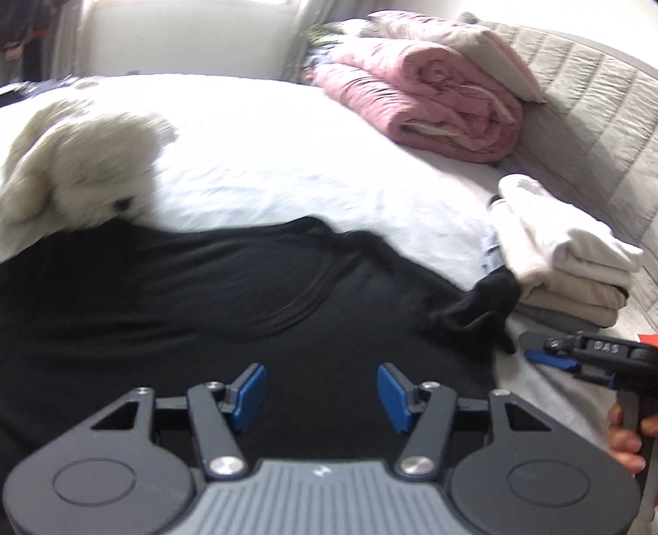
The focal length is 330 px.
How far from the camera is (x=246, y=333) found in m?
0.22

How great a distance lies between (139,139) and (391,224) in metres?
0.31

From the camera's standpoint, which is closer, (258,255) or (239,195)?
(258,255)

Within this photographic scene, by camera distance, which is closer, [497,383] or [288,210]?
[497,383]

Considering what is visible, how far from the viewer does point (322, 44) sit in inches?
64.64

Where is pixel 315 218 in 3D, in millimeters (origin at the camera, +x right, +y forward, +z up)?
(-14, 335, 50)

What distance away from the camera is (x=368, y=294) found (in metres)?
0.28

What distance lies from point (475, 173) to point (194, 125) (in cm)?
69.8

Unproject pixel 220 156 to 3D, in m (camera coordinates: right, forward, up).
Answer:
(-0.159, 0.447, 0.167)

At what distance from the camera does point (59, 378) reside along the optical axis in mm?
138

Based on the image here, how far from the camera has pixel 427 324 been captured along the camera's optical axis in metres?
0.27

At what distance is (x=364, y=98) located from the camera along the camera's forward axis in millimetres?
856

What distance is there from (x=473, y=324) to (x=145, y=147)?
1.126 ft

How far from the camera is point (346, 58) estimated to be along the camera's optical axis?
99.9cm

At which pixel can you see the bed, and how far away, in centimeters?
[309, 161], 51.0 centimeters

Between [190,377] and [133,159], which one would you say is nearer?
[190,377]

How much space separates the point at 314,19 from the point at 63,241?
2171 millimetres

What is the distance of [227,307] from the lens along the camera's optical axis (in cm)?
22.9
